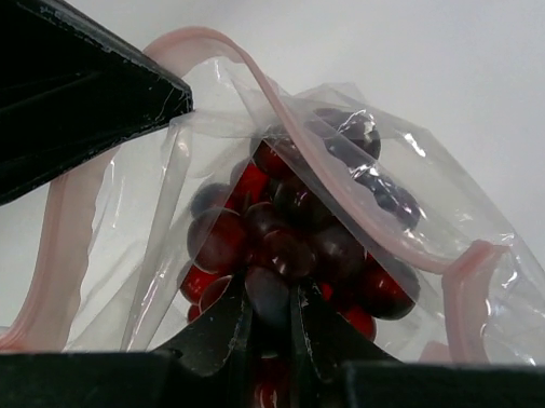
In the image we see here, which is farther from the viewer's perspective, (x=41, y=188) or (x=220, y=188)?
(x=41, y=188)

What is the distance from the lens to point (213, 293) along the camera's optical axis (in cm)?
12.6

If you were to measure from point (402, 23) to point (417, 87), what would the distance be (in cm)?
8.1

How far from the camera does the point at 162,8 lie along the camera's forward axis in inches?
18.66

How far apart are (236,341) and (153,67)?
0.097m

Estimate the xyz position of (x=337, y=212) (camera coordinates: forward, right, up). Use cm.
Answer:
(13.0, 2.0, -0.3)

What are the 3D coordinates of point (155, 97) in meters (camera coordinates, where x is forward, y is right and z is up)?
(0.143, -0.039, 0.035)

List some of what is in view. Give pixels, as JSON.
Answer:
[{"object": "strip", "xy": [295, 128]}]

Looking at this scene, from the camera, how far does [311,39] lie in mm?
439

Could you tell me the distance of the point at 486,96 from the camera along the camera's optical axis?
1.300 ft

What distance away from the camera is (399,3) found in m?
0.446

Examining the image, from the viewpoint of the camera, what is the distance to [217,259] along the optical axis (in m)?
0.126

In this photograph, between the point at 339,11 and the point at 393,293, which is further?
the point at 339,11

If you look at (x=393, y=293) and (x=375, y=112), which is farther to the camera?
(x=375, y=112)

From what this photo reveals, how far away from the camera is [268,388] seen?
112mm

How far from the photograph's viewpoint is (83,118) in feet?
0.428

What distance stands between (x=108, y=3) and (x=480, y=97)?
16.22 inches

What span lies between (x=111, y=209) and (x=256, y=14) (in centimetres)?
25.5
